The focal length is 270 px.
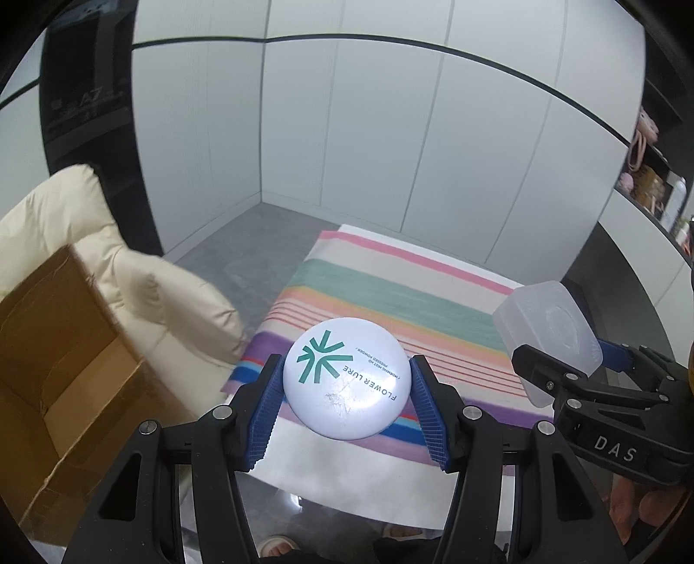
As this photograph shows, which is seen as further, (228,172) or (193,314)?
(228,172)

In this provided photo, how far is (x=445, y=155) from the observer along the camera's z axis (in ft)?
3.22

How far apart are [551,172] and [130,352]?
146.4 cm

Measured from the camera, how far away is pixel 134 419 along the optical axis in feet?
0.48

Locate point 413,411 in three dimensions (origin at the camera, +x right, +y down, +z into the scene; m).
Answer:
(0.092, 0.158, 0.325)

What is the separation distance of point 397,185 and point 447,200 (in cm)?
24.6

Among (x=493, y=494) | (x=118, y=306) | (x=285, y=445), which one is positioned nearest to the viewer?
(x=493, y=494)

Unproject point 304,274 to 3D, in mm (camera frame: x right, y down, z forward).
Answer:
(-74, -34, 487)

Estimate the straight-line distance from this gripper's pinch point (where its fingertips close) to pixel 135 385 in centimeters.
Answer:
16.0

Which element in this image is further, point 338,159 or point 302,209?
point 302,209

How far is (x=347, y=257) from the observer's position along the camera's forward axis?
1.762 feet

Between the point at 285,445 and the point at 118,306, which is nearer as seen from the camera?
the point at 285,445

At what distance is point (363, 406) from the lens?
0.326 ft

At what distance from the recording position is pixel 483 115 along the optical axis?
0.79 meters

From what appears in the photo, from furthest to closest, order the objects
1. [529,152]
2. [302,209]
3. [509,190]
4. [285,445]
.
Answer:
[302,209]
[509,190]
[529,152]
[285,445]

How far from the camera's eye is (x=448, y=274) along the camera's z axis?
1.770 feet

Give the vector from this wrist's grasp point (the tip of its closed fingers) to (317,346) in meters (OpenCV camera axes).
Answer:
(-0.012, -0.011, -0.016)

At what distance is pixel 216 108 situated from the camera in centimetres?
90.3

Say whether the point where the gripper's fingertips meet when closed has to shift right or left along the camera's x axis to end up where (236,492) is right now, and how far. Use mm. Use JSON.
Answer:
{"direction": "left", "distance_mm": 26}

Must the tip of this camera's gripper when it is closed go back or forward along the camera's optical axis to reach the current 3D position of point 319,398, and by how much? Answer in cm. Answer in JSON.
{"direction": "back", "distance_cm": 2.9}

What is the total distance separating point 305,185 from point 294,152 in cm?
19.9

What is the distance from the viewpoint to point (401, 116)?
94.8 cm

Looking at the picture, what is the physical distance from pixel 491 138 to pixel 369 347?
114.8 centimetres

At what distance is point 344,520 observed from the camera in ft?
1.71

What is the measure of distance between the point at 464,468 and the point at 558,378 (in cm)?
8.4

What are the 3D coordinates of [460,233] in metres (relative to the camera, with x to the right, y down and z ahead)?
(0.567, -0.292, 1.193)

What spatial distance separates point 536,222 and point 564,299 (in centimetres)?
113.0
